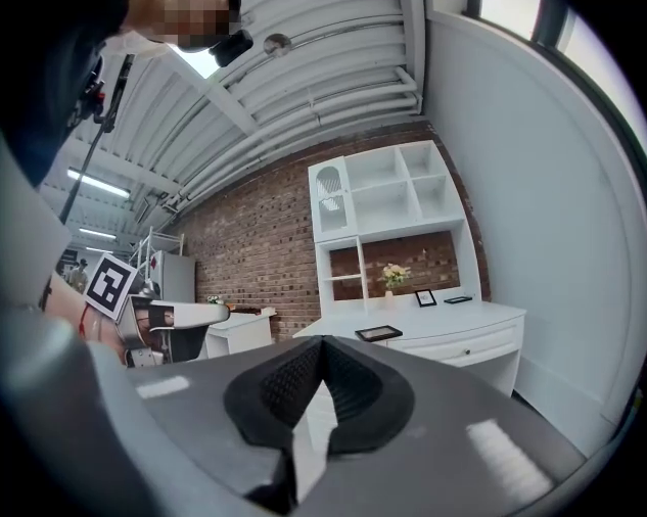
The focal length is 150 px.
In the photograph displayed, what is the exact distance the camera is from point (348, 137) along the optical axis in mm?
1414

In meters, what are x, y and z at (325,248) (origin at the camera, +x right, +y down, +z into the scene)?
(0.015, -0.071, 1.122)

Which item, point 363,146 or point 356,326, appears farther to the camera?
point 363,146

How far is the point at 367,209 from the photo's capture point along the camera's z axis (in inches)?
45.74

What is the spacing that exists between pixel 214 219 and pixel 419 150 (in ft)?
8.31

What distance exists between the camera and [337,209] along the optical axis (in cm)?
99.6

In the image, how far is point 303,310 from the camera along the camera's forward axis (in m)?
1.31

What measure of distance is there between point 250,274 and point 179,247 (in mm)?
1848

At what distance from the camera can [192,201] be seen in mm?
2004

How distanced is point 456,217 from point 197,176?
2760 millimetres

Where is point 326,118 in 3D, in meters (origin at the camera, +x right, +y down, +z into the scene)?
(0.029, -1.345, 1.179)

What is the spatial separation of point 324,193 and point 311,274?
2.212 feet

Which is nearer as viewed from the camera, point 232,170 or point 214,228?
point 232,170

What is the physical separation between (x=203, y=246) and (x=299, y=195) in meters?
1.65

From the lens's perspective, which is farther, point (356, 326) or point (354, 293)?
point (354, 293)

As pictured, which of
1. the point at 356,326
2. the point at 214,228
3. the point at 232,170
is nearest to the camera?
the point at 356,326

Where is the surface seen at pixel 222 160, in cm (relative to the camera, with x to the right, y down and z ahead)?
(-119.3, -115.3, 145.5)

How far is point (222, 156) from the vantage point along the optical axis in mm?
1424

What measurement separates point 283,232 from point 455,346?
1495mm

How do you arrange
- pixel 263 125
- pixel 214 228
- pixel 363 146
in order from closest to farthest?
pixel 363 146, pixel 263 125, pixel 214 228

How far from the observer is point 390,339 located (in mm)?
494

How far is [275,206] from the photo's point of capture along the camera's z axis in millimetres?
1567

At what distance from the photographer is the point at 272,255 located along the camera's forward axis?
58.79 inches
